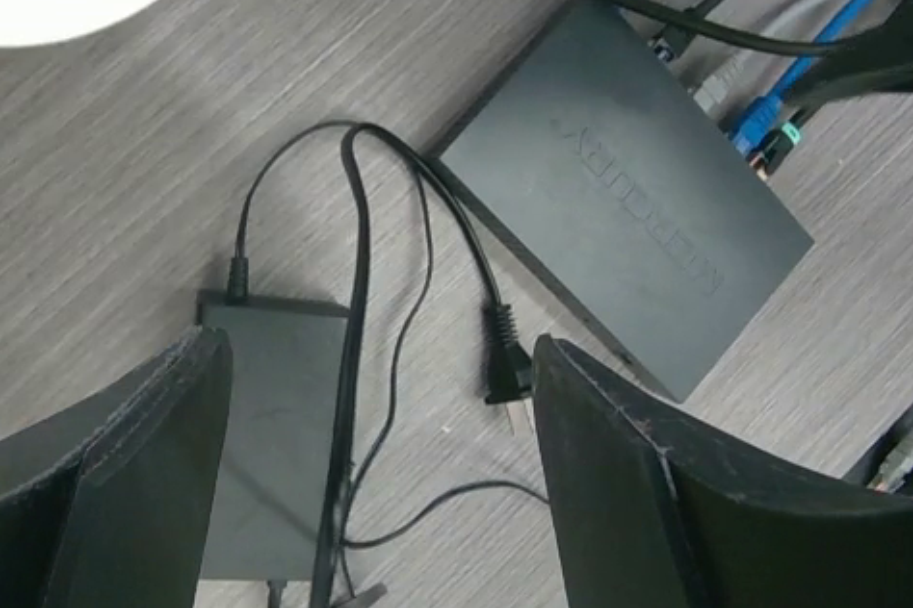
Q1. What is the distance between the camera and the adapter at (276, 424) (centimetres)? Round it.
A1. It's about 28 centimetres away.

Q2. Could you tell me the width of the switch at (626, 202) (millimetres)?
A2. 101 millimetres wide.

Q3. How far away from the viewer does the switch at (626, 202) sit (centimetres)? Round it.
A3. I'd say 32 centimetres.

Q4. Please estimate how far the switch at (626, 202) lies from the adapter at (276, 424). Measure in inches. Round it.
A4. Estimated: 7 inches.

